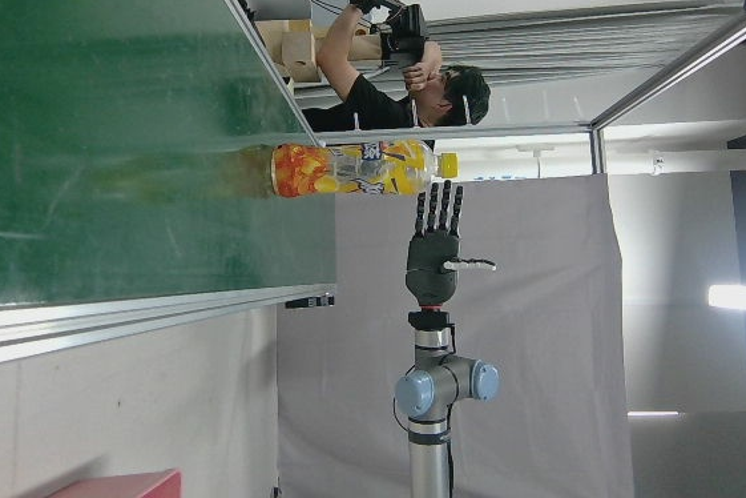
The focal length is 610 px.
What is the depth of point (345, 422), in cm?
162.8
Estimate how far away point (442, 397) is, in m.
1.144
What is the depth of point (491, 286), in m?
1.668
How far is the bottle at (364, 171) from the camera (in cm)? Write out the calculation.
Real size ≈ 6.3 cm
Opposite edges: (364, 143), (365, 191)
Size in the image = sqrt((365 - 364)^2 + (191 - 143)^2) = 48 px
Distance from the camera = focal length * real size / size in the image = 610 * 6.3 / 48 = 80.1 cm
